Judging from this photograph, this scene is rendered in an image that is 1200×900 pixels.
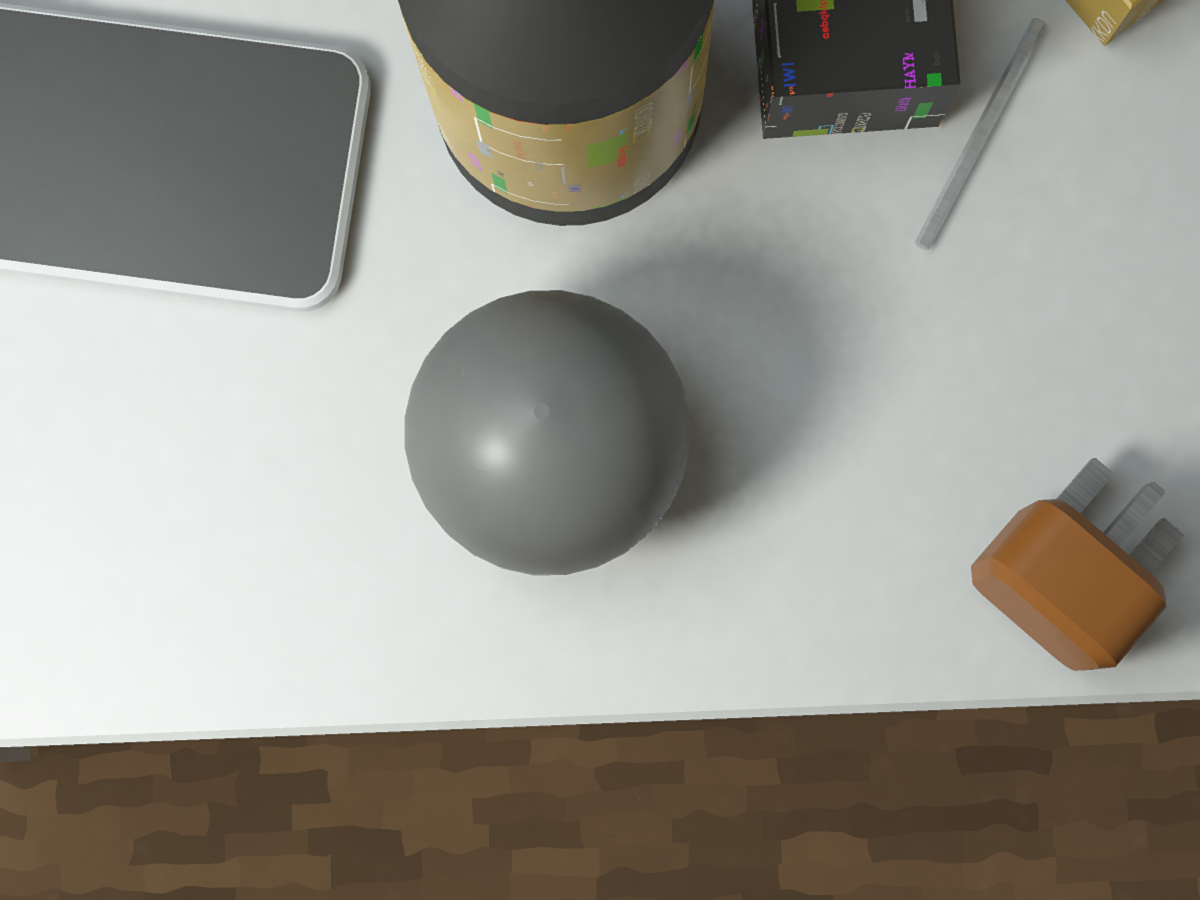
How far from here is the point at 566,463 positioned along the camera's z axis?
0.446 meters

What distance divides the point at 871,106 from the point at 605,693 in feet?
0.517

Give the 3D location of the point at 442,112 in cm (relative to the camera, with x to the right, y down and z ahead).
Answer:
(-3.6, -7.7, 46.7)

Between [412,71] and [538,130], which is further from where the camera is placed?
[412,71]

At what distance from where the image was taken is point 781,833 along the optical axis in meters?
1.350

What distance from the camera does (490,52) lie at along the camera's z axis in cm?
41.0

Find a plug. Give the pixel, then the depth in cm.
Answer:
(1078,573), 46.4 cm

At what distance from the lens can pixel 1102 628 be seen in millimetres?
462

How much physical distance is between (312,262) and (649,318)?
8.5 centimetres

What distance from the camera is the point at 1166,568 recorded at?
1.656 ft

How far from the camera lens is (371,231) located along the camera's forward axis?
1.703 ft

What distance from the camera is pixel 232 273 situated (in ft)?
1.673

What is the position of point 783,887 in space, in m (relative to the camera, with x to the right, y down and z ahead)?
(0.121, 0.288, 1.345)

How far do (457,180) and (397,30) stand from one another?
43 mm

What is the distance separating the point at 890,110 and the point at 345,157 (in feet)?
0.446

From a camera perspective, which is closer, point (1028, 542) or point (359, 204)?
point (1028, 542)

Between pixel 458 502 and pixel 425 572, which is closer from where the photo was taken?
pixel 458 502

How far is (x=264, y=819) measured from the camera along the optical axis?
135.6 cm
